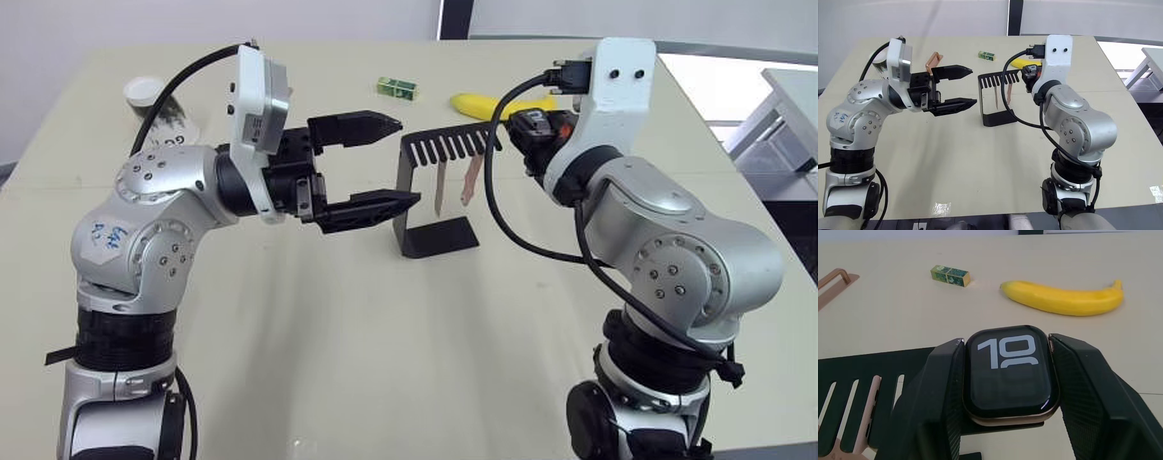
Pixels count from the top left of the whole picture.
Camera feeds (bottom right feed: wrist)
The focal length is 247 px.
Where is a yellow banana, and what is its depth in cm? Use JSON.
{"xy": [1062, 297], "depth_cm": 33.9}
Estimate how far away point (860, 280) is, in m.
0.475
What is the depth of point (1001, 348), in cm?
9.6
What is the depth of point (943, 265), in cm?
48.6
